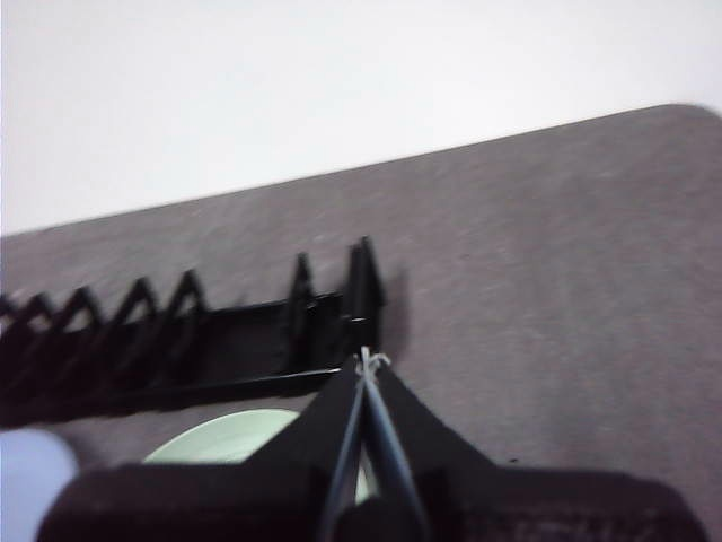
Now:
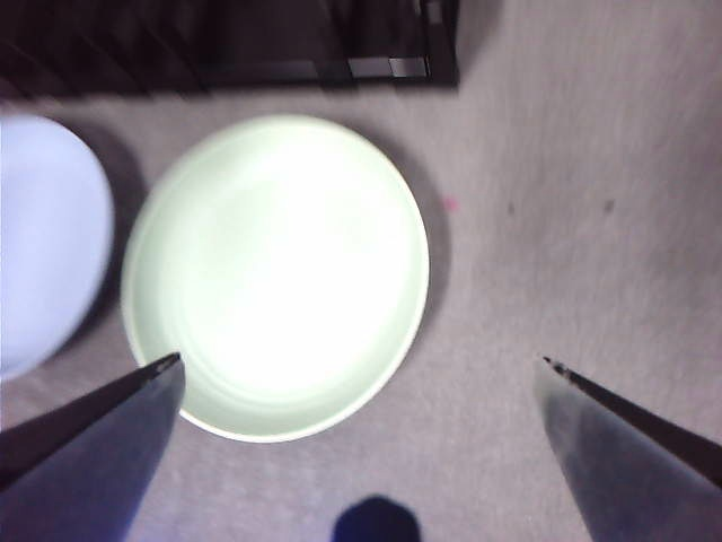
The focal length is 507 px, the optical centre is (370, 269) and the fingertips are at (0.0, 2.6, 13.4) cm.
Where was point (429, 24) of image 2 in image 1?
[359, 334]
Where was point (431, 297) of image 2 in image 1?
out of view
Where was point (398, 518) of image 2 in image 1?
out of view
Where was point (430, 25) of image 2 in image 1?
[360, 334]
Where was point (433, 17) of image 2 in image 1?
[362, 331]
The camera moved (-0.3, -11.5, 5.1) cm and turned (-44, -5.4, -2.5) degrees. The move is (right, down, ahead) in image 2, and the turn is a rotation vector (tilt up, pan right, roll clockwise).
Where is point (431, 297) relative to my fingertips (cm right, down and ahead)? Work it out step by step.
Match in image 1: out of view, so can't triangulate
Depth: about 30.9 cm
Right of the camera = (x - centre x) * depth / focal length = (431 - 370) * 30.9 / 507 = 3.7 cm
Down from the camera = (y - centre y) * depth / focal length = (297 - 269) * 30.9 / 507 = 1.7 cm
From the fingertips = (right, down, depth) - fingertips = (3.7, 1.7, 30.9) - (0.0, 2.6, 13.4) = (3.7, -0.9, 17.5) cm
Between the fingers? no
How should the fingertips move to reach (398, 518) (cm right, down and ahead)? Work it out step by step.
Match in image 1: out of view, so can't triangulate
Depth: about 29.1 cm
Right of the camera = (x - centre x) * depth / focal length = (398 - 370) * 29.1 / 507 = 1.6 cm
Down from the camera = (y - centre y) * depth / focal length = (518 - 269) * 29.1 / 507 = 14.3 cm
From the fingertips = (right, down, depth) - fingertips = (1.6, 14.3, 29.1) - (0.0, 2.6, 13.4) = (1.6, 11.7, 15.7) cm
Between the fingers? no
